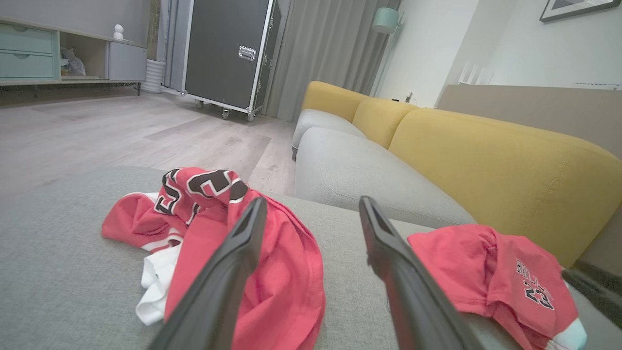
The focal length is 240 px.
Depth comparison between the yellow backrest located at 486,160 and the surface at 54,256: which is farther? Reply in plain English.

I think the yellow backrest located at 486,160.

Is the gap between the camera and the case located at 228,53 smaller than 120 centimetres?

nope

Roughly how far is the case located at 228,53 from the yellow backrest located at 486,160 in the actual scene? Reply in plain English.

The distance is about 233.1 centimetres.

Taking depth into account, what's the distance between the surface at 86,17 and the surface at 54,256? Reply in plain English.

About 284.1 centimetres, straight-line.

